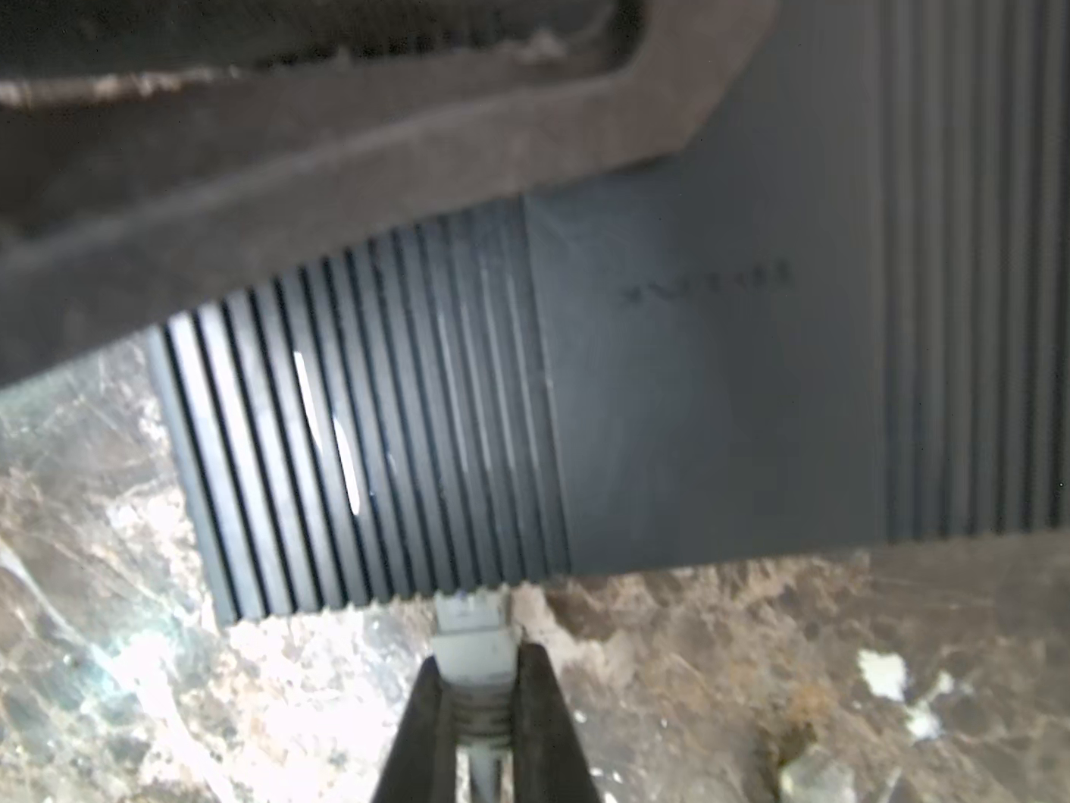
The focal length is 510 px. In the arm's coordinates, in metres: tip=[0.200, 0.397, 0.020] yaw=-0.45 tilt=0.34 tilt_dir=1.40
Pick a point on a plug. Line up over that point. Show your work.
Plug: at (471, 638)
Where the gripper would land: (480, 674)
Gap right in the picture ≈ -0.001 m
Gap up in the picture ≈ 0.013 m
Picture right, in the arm's axes = (cos(yaw), sin(yaw)) = (cos(-0.45), sin(-0.45)) = (0.900, -0.435)
Picture up, in the arm's axes = (-sin(yaw), cos(yaw)) = (0.435, 0.900)
Move = gap right × picture right + gap up × picture up = -0.001 × (0.900, -0.435) + 0.013 × (0.435, 0.900) = (0.005, 0.012) m
Goal = tip + move = (0.200, 0.397) + (0.005, 0.012) = (0.205, 0.409) m
Distance to move = √(0.005² + 0.012²) = 0.013 m
Already lined up (within 0.02 m)? 0.013 < 0.02, so yes
